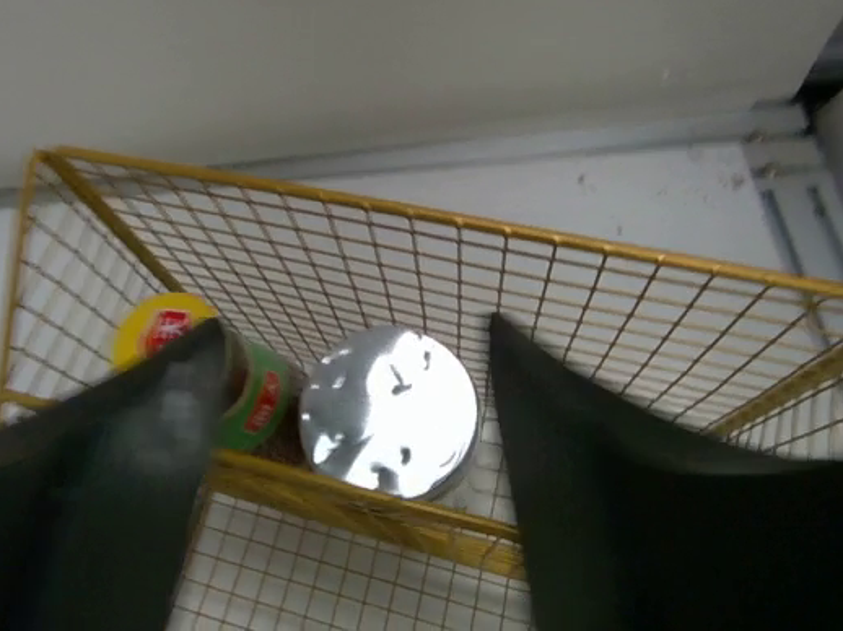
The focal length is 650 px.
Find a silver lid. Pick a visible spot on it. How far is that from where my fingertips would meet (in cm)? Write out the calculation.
Where the fingertips would meet: pixel (355, 328), depth: about 14.9 cm
Silver lid: pixel (389, 412), depth: about 20.1 cm
Ahead = object depth - fingertip depth = 20.1 - 14.9 = 5.2 cm
Right of the fingertips: about 0.9 cm
Down from the fingertips: about 3.3 cm
Straight-line distance = sqrt(ahead^2 + right^2 + down^2) = sqrt(5.2^2 + 0.9^2 + 3.3^2) = 6.2 cm
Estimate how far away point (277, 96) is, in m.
0.450
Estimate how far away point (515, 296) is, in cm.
41.8
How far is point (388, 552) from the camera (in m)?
0.352
